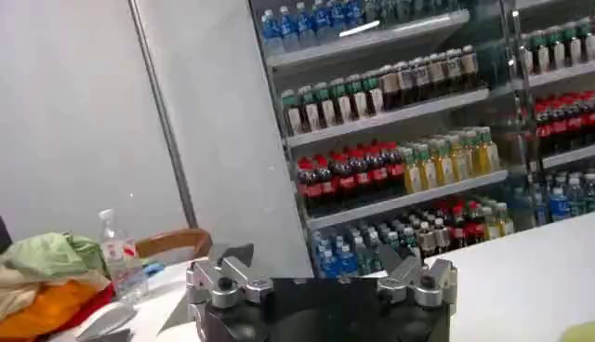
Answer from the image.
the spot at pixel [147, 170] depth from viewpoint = 5.9 feet.
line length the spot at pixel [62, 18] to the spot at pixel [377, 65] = 5.7 feet.
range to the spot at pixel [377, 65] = 5.1 feet.
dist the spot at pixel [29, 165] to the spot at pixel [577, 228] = 7.8 feet.
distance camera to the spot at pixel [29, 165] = 5.8 feet.
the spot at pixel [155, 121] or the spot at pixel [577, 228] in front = The spot at pixel [577, 228].
